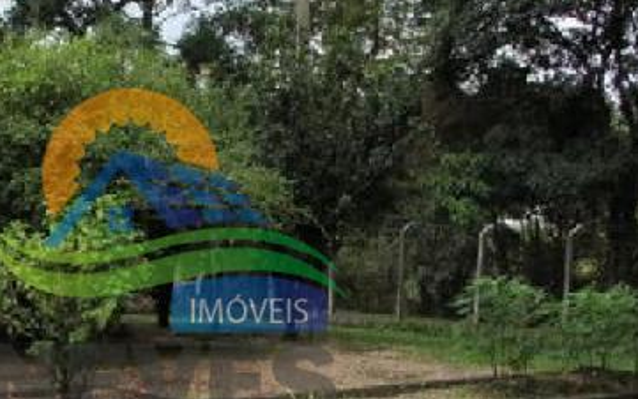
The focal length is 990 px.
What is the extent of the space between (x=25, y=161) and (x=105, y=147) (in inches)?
37.8

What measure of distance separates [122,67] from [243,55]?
9.82 metres

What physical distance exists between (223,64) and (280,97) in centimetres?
696

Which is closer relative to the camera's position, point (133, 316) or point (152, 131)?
point (152, 131)

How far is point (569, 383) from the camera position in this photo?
10412 millimetres

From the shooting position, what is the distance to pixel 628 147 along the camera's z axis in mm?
17459

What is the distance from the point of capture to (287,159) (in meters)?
14.3

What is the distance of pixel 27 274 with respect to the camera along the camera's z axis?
24.8ft

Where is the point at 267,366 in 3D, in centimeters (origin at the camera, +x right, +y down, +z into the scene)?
(-62, 201, 1186)

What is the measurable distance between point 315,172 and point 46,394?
6.65 m

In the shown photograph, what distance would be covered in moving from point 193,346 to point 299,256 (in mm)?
2529

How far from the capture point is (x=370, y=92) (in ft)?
48.0

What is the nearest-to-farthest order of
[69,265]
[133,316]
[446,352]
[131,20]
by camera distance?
[69,265] < [446,352] < [133,316] < [131,20]

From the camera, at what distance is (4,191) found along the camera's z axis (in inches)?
423

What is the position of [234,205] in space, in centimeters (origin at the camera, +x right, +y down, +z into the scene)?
(-104, 7, 1205)

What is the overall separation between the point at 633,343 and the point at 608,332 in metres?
0.34

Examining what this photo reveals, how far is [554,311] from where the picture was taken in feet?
34.4

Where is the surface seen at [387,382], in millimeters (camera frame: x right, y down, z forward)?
(721, 1949, 10627)

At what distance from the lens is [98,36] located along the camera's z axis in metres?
14.3

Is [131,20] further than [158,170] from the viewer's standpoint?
Yes

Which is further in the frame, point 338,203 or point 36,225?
point 338,203

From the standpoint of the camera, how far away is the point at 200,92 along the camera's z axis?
1312cm

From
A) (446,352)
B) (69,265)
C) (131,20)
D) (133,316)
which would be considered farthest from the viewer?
(131,20)
